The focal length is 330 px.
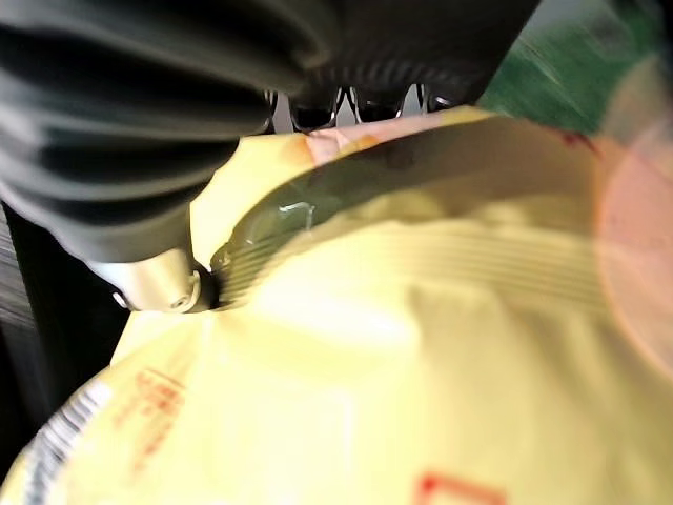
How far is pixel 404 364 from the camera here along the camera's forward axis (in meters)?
0.103

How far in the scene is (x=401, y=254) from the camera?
120 millimetres

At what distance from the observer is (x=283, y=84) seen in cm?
6.1

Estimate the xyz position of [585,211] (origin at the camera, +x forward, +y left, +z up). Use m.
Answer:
(0.141, -0.112, 0.024)

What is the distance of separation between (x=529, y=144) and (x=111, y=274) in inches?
7.04

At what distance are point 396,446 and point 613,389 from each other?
0.069 meters

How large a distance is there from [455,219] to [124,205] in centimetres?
10.9

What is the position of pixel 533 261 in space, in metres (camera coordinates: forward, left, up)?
(0.120, -0.077, 0.003)

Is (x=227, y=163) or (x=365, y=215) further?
(x=365, y=215)

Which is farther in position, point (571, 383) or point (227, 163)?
point (571, 383)

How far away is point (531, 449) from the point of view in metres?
0.095

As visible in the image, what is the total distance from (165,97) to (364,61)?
0.132 feet

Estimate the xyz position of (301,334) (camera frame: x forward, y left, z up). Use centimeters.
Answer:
(11.6, 0.7, -2.3)

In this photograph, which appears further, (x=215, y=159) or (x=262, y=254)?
(x=262, y=254)

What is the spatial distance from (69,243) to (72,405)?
0.077 m

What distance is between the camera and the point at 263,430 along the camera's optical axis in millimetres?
105

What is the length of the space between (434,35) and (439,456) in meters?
0.105

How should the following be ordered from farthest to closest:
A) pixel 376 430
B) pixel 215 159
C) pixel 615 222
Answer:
1. pixel 615 222
2. pixel 376 430
3. pixel 215 159

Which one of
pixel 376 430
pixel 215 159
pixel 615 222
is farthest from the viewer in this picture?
pixel 615 222

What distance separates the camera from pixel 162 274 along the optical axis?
0.089 meters

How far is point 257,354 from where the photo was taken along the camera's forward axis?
112 millimetres

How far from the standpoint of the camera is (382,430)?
0.316 ft

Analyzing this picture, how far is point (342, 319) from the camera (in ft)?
0.373
